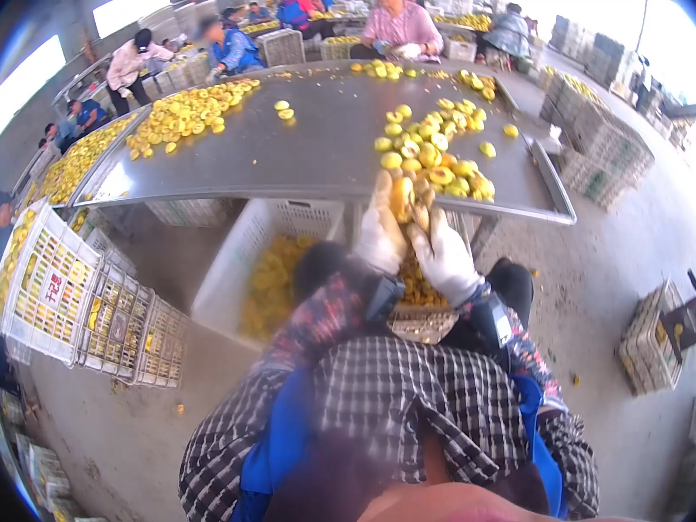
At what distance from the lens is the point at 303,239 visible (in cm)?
110.0

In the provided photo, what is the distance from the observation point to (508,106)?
960 mm

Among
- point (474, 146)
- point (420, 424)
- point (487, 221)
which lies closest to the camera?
point (420, 424)

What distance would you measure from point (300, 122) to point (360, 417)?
3.363 ft

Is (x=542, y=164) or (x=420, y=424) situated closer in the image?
(x=420, y=424)

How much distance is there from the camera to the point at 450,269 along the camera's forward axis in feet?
1.131

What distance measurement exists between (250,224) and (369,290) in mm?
731

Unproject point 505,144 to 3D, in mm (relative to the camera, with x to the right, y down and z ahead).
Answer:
(578, -437, 797)

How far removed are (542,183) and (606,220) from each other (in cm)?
94.5

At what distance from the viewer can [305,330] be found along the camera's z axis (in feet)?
1.183

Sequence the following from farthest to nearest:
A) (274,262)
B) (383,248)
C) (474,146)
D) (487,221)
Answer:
(274,262)
(474,146)
(487,221)
(383,248)

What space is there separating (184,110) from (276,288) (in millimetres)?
1192

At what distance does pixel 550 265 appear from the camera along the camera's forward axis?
0.958 metres

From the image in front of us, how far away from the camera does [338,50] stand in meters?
2.231

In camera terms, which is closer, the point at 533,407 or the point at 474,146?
the point at 533,407

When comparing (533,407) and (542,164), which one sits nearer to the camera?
(533,407)

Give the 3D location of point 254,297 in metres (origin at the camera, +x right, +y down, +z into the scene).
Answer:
(-0.360, 0.139, 0.977)

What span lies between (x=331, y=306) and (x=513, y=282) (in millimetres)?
351

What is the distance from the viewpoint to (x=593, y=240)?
0.979m

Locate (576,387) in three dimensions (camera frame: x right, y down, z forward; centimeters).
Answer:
(90.4, 50.4, 67.9)

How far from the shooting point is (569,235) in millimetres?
1026

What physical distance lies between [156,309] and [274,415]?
909 mm

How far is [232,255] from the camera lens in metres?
0.901
